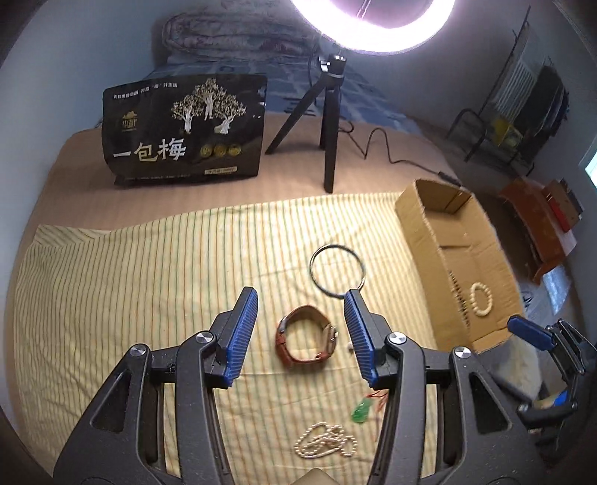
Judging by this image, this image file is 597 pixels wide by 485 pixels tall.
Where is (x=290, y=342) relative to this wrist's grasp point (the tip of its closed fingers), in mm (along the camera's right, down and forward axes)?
(-8, 72, 81)

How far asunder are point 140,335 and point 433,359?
0.244 meters

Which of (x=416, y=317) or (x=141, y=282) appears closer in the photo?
(x=141, y=282)

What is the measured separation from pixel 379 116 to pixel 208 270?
67.0 centimetres

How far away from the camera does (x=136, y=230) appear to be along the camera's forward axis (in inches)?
9.38

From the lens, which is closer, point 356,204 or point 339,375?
point 339,375

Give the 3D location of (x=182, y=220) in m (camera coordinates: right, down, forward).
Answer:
(-0.146, -0.019, 0.263)

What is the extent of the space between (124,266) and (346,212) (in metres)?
0.305

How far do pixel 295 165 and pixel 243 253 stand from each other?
0.621 ft

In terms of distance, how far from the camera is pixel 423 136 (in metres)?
0.620

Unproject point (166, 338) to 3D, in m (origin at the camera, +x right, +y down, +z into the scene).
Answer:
(-0.132, 0.103, 0.184)

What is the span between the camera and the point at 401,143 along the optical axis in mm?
515

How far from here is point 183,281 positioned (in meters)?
0.223

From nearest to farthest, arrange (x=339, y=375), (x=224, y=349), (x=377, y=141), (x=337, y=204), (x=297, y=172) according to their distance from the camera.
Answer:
1. (x=224, y=349)
2. (x=339, y=375)
3. (x=337, y=204)
4. (x=297, y=172)
5. (x=377, y=141)

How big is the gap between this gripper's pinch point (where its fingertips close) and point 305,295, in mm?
117

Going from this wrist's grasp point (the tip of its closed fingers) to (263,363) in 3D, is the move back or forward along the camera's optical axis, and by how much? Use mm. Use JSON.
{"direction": "forward", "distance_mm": 63}

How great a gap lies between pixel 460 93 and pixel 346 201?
2158mm

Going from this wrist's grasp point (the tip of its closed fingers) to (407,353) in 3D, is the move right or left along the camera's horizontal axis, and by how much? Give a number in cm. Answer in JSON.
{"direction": "right", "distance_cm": 3.8}

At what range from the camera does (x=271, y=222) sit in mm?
289

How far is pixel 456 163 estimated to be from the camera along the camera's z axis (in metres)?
1.341

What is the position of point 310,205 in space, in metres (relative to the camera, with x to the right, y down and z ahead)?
(0.016, -0.041, 0.318)

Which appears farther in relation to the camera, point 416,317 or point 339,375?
point 416,317

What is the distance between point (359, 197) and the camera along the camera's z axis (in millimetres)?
347

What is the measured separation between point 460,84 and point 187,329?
239.4cm

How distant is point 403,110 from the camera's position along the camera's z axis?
1.607m

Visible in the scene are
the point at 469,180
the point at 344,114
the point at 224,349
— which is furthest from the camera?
the point at 469,180

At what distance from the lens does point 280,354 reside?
0.199 m
